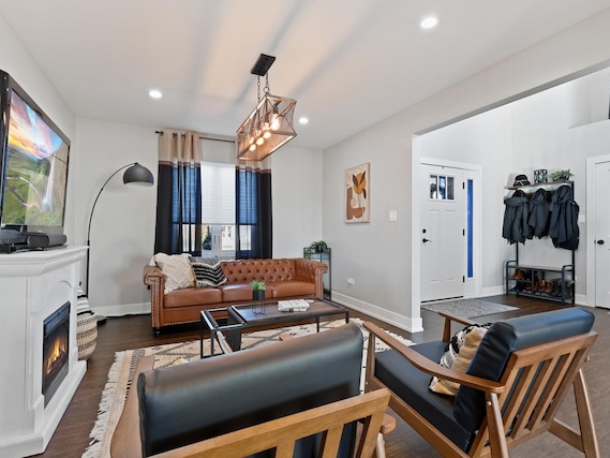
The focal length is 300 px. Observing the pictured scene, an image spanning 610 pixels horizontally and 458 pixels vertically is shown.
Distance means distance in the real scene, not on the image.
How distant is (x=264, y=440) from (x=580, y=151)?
6353 mm

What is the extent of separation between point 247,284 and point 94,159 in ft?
8.77

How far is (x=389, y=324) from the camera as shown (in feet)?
12.5

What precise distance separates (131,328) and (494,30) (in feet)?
15.0

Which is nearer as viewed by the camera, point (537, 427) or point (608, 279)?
point (537, 427)

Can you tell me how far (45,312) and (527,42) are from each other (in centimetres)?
386

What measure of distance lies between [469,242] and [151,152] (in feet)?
17.4

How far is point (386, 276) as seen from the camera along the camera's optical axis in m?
4.01

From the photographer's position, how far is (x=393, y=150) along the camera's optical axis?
3.87 meters

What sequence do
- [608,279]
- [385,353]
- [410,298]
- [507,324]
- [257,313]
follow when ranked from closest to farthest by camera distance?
[507,324], [385,353], [257,313], [410,298], [608,279]

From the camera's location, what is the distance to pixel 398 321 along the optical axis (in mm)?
3757

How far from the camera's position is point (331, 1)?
1959 millimetres

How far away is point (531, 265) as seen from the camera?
17.6 feet

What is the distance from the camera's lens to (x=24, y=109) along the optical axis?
178 cm

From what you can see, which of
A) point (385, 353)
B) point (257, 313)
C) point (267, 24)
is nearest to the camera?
point (385, 353)

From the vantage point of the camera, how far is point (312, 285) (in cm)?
409

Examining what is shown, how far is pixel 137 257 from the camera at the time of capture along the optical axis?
4286 mm

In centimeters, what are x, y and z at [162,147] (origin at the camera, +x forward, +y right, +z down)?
(432, -204, -117)

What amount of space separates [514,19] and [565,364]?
7.34 feet

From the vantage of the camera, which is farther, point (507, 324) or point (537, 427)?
point (537, 427)

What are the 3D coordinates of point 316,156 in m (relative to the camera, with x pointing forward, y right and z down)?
(5.57, 0.22, -1.34)

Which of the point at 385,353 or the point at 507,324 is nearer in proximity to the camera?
the point at 507,324

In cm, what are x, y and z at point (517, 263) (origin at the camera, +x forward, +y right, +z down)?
(558, 391, 63)
